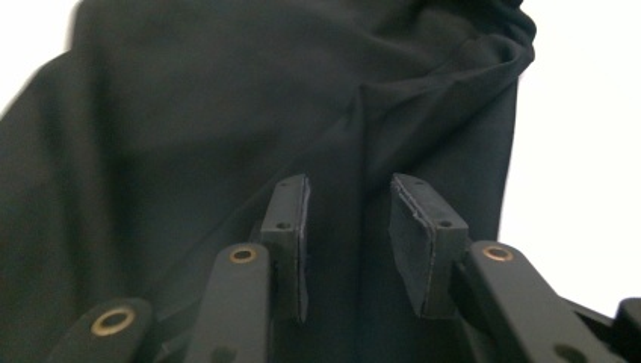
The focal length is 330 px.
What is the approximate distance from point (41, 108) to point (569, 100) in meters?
0.267

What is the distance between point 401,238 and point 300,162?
0.235ft

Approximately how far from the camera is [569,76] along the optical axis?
17.7cm

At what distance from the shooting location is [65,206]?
0.464 feet

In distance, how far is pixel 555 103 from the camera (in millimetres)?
168

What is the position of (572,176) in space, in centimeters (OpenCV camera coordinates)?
(11.5, -0.2, 14.9)

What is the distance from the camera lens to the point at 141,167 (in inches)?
6.18

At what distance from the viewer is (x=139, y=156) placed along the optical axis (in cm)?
16.0

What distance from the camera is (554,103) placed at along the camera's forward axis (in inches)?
6.63

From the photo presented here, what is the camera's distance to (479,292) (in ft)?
0.199

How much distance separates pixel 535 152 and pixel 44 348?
0.700ft

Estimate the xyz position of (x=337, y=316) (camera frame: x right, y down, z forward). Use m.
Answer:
(0.006, 0.047, 0.113)

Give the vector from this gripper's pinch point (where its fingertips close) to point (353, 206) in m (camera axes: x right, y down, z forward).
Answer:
(0.004, 0.004, 0.019)

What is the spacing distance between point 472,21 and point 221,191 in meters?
0.174

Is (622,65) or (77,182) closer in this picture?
(77,182)

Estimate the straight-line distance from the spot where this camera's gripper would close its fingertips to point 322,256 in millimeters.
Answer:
27

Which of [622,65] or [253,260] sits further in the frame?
[622,65]

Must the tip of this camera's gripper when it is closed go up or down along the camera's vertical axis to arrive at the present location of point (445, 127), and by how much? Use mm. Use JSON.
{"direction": "up", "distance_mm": 33}

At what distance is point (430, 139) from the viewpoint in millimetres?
160

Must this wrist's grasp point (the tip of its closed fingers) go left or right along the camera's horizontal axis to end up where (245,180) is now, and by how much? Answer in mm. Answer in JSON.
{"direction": "left", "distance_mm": 43}

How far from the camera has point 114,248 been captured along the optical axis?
13.6cm

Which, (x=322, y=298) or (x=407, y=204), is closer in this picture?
(x=407, y=204)

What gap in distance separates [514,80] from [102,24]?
231 mm

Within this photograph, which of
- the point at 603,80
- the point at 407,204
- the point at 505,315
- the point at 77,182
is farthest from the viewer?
the point at 603,80

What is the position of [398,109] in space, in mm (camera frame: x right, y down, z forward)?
(39, -36, 164)

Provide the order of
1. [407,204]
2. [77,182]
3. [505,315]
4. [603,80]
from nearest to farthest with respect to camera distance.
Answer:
[505,315]
[407,204]
[77,182]
[603,80]

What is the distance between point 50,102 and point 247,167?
0.346 ft
